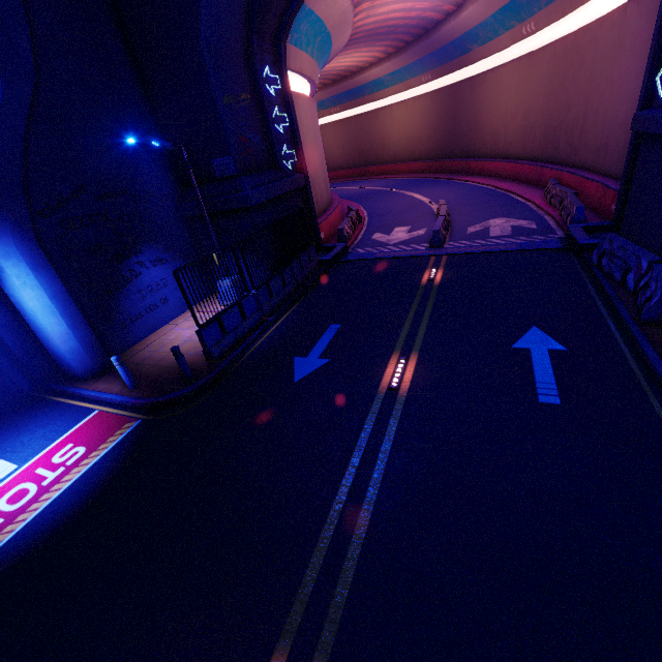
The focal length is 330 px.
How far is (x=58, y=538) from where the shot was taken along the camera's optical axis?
5.88 meters

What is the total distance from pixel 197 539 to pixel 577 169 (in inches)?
919

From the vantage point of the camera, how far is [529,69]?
2189cm

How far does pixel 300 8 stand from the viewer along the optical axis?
1417 centimetres

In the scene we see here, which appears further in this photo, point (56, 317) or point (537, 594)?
point (56, 317)

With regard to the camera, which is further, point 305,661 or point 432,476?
point 432,476

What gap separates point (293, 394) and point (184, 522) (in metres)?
3.39

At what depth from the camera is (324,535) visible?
16.6 feet

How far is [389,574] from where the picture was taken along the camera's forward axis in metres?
4.44

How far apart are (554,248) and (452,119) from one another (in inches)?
1043

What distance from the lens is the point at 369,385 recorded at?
788 centimetres

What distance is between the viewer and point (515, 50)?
23250 mm

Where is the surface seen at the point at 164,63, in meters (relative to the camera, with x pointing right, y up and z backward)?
(-5.62, 9.04, -11.20)

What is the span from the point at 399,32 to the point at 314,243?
23705mm

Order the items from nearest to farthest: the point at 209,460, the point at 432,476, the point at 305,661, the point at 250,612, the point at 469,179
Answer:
the point at 305,661 → the point at 250,612 → the point at 432,476 → the point at 209,460 → the point at 469,179

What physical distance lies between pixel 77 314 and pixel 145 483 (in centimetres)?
622

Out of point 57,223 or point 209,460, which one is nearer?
point 209,460

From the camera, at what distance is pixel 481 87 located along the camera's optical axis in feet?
90.2

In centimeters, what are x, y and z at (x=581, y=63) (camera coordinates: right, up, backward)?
(1276, 1361, -1684)

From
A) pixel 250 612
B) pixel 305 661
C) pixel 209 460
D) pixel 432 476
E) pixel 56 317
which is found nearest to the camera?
pixel 305 661

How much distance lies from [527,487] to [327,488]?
3159mm

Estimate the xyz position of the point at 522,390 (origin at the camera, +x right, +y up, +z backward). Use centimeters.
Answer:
(396, -123, -682)

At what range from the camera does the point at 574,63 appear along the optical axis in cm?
1747
